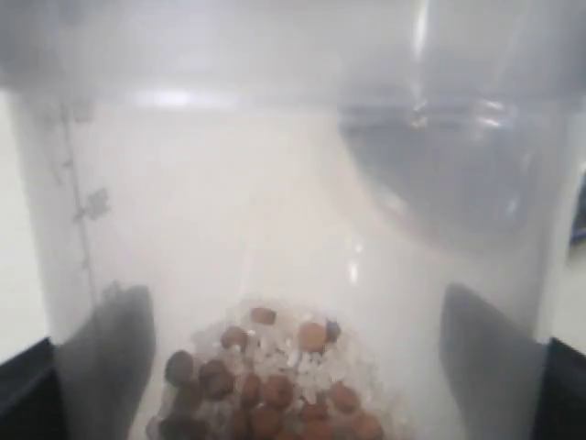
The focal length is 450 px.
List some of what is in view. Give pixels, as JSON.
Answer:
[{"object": "bottle", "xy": [275, 212]}]

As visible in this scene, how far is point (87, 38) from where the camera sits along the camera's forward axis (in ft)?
1.032

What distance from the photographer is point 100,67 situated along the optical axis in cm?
31.9

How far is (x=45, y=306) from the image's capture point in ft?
0.972
